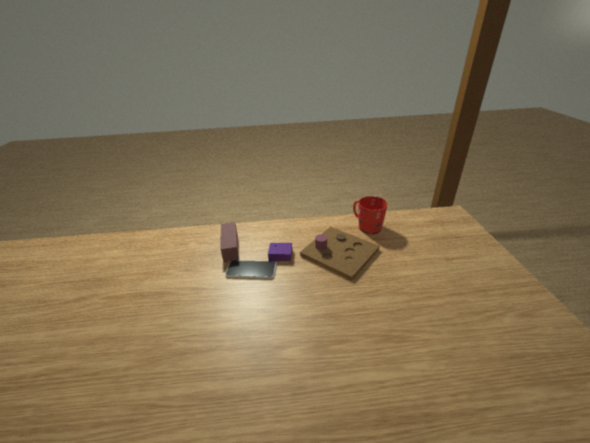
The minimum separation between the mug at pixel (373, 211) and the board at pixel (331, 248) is 5.0cm.
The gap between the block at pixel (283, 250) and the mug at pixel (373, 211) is 24.6cm.
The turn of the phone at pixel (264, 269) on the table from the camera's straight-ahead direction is 83 degrees.
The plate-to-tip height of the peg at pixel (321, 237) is 3.6cm.
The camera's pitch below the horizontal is 34 degrees.
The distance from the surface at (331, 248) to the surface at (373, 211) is 18.1cm.
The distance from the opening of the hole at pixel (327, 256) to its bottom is 0.6cm.
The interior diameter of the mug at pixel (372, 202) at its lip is 9.0cm.
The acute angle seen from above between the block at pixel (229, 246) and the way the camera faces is 9 degrees.
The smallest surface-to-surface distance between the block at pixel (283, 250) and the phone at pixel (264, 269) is 0.9cm.
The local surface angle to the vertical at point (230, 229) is 90 degrees.
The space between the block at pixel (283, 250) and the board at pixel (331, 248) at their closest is 2.5cm.
